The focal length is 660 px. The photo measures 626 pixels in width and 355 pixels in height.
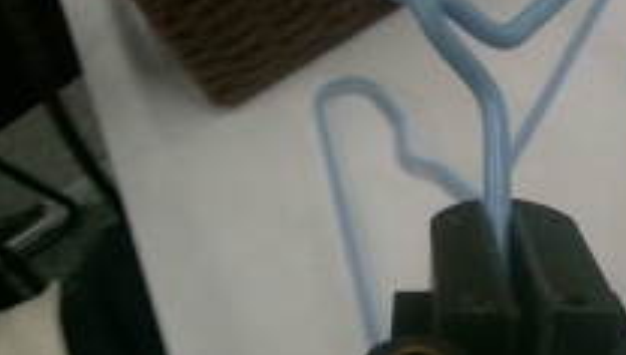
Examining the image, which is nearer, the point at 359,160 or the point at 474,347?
the point at 474,347

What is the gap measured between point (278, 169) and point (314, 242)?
0.051 metres

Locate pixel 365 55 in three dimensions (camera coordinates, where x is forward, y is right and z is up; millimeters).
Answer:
(357, 30, 65)

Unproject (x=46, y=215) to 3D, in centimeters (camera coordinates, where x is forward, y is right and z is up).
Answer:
(140.4, -51.3, -7.9)

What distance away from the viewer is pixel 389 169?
1.006 feet

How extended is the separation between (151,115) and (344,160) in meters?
0.134

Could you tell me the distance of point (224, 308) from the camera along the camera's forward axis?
30.2 centimetres

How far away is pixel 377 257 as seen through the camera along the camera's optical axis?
0.283 metres

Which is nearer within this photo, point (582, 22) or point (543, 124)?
point (543, 124)

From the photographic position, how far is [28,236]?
1.391 meters

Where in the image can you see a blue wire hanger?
(495, 139)

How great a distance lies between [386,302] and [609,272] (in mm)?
90

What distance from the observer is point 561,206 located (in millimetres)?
257

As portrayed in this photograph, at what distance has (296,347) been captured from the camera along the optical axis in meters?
0.274

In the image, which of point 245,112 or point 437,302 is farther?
point 245,112

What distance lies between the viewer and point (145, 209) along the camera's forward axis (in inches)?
14.14

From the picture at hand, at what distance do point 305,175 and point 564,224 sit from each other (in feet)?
0.765

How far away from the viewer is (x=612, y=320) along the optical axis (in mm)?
70
